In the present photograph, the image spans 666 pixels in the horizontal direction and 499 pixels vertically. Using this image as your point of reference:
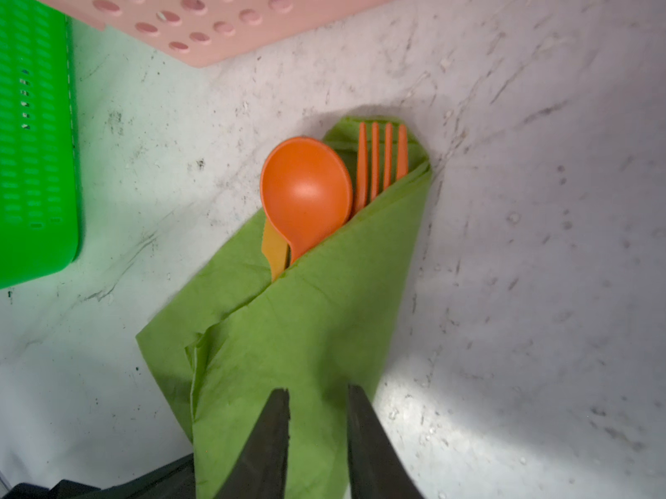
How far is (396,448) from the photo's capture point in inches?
4.73

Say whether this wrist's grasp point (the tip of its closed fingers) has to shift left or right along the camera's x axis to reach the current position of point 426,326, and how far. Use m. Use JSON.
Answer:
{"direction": "right", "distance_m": 0.043}

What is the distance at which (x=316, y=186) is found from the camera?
4.51 inches

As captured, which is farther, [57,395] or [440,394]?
[57,395]

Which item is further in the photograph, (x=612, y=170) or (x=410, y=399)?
(x=410, y=399)

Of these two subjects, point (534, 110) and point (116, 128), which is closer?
point (534, 110)

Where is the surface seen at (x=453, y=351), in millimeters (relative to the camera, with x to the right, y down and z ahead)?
(44, 35, 109)

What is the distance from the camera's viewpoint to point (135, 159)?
185mm

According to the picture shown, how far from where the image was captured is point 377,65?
0.375 ft

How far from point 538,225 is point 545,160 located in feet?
0.065

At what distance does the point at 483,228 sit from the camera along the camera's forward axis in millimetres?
103

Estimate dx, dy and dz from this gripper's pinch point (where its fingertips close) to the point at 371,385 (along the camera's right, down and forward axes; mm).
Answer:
(22, -1, 12)

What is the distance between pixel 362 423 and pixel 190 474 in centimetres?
11.1

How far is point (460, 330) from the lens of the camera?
10.8cm

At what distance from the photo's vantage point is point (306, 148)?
11.0 centimetres

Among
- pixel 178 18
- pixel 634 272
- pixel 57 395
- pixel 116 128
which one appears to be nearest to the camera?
pixel 634 272

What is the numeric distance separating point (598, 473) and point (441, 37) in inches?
5.71

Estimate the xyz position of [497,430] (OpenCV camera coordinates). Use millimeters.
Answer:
(58, 60, 105)

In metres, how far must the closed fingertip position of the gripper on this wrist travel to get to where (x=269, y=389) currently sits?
0.034

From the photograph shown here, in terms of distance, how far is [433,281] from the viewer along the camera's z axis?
0.111 metres

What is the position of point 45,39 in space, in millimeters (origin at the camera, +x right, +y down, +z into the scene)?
(-213, -146, 188)

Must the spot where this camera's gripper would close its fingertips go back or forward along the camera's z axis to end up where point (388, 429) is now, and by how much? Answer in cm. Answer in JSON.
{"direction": "forward", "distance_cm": 2.6}

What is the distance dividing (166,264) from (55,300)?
0.577ft

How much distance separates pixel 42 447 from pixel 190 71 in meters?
0.393

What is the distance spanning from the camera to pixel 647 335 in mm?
88

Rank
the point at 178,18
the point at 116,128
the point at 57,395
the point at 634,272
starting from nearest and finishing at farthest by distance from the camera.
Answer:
1. the point at 634,272
2. the point at 178,18
3. the point at 116,128
4. the point at 57,395

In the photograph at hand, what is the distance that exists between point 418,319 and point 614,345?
56 millimetres
